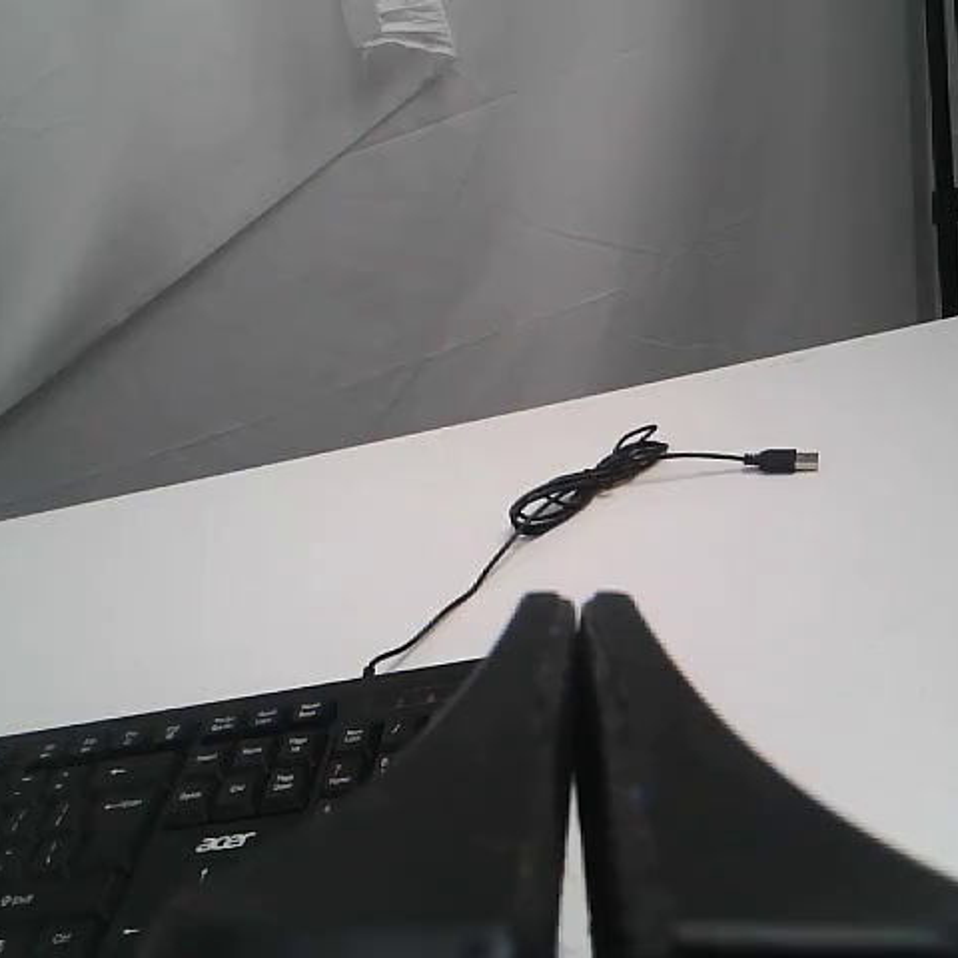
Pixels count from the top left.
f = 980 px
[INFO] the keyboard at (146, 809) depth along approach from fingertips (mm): 209
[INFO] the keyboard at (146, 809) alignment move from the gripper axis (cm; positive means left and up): 15.9, -19.4
